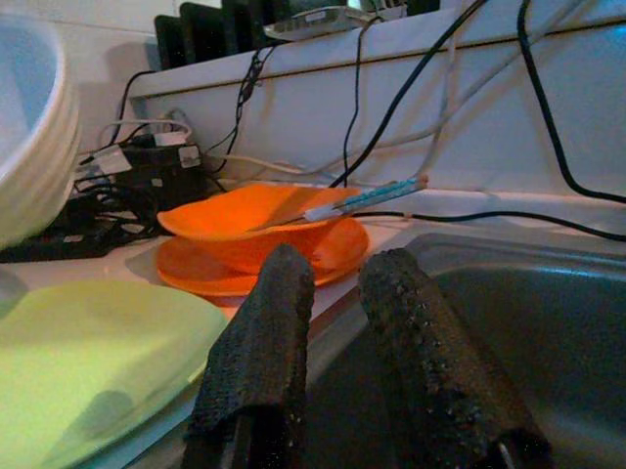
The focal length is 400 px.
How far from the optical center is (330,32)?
1.522 feet

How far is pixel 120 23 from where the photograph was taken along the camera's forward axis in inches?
28.66

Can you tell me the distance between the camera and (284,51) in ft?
1.675

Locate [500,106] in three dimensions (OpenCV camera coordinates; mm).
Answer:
(188, -124, 388)

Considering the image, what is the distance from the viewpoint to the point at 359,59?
1.496 feet

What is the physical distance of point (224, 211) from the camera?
430 millimetres

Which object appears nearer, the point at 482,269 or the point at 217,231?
the point at 482,269

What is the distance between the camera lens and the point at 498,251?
36.7 centimetres

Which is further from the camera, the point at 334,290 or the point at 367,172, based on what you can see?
the point at 367,172

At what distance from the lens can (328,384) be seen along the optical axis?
0.235m

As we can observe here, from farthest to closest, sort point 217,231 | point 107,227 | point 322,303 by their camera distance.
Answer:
point 107,227
point 217,231
point 322,303

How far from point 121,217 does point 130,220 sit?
0.014 meters

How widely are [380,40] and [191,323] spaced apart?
0.363 m

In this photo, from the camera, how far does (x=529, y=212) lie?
405mm

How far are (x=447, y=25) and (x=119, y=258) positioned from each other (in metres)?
0.435

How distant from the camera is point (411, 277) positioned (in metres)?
0.082

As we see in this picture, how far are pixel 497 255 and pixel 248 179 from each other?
39.7 centimetres

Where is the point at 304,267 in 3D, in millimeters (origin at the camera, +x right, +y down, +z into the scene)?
(-2, 9, 91)

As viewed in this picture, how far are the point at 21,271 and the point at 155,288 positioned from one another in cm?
22.7

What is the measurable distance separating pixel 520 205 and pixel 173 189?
487mm

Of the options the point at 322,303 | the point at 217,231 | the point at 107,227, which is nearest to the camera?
the point at 322,303

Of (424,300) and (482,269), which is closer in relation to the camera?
(424,300)

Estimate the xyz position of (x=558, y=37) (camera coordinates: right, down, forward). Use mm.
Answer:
(220, -173, 346)
